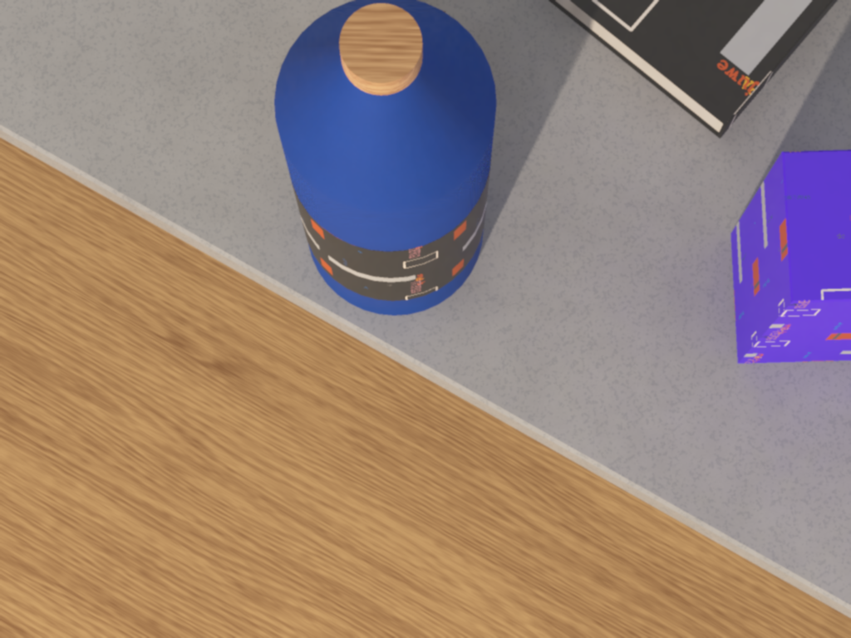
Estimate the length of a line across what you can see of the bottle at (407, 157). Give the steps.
Physical span ≈ 8.3 cm
Edge pixels: (285, 157), (490, 157)
Apparent span = 490 - 285 = 205 px
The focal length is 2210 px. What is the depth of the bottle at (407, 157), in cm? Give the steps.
Distance from the camera = focal length * physical span / apparent span = 2210 * 8.3 / 205 = 89.5 cm
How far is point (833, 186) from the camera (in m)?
0.934
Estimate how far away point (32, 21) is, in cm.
112.0
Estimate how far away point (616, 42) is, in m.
1.106
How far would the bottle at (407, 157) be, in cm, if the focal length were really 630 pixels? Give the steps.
Distance from the camera = focal length * physical span / apparent span = 630 * 8.3 / 205 = 25.5 cm
